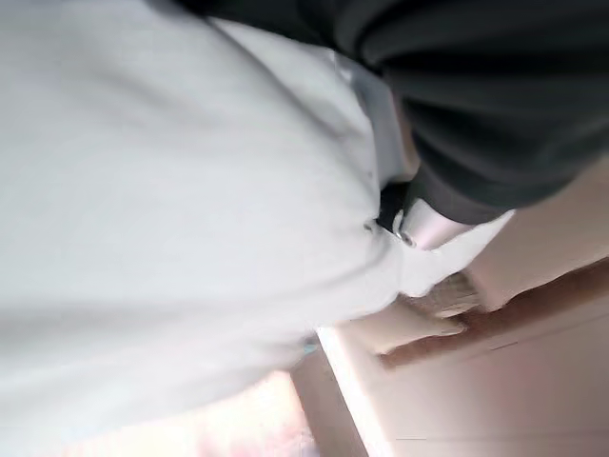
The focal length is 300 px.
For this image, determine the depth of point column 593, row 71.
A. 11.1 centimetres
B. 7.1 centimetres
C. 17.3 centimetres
B. 7.1 centimetres

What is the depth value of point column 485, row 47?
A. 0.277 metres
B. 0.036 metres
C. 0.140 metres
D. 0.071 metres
D. 0.071 metres

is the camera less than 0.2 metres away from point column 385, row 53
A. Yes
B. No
A. Yes

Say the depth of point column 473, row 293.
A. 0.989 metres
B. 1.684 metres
A. 0.989 metres

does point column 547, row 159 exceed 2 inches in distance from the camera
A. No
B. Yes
B. Yes

